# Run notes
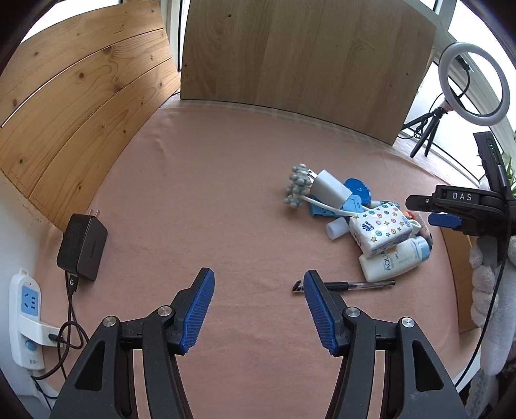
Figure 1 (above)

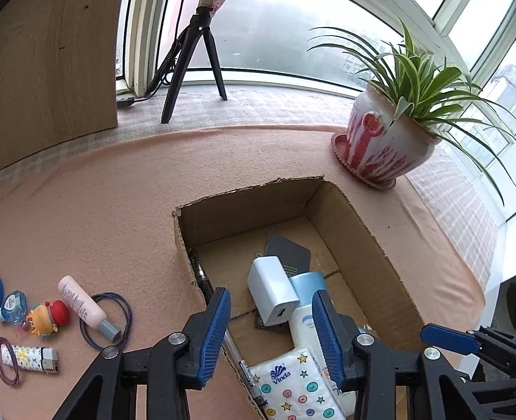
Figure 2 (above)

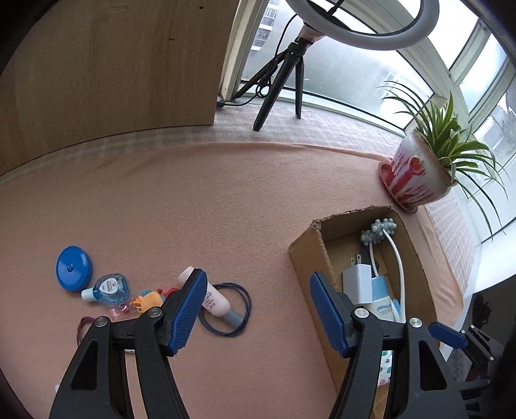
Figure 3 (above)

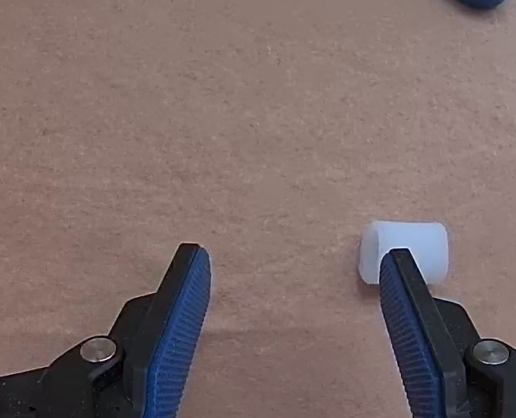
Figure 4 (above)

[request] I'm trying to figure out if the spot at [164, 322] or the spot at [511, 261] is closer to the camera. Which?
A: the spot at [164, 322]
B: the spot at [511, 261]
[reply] A
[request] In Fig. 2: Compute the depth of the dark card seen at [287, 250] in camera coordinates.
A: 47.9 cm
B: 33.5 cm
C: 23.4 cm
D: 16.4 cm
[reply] C
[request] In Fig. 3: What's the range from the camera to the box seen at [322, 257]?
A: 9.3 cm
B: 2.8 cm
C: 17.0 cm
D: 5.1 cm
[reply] C
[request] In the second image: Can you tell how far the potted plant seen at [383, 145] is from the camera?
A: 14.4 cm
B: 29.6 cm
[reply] B
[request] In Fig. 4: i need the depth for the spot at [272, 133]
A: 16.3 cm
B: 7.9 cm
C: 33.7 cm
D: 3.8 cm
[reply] A
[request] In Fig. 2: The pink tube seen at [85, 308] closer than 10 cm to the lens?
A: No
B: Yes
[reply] A
